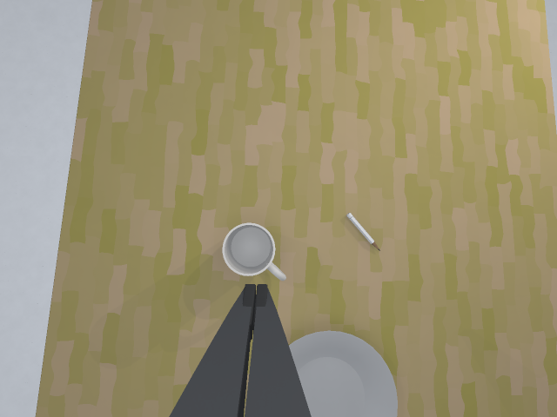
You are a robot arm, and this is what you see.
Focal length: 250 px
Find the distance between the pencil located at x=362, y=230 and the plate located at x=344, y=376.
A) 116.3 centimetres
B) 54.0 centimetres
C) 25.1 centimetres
C)
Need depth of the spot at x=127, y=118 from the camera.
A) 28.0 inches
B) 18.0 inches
B)
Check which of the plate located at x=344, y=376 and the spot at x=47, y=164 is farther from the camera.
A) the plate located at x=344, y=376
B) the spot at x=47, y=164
B)
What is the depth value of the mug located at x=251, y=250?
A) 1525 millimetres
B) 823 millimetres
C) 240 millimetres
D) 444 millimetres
D)
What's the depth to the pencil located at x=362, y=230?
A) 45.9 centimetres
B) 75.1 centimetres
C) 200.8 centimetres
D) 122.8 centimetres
A)
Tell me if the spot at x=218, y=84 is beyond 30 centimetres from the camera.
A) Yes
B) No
A)
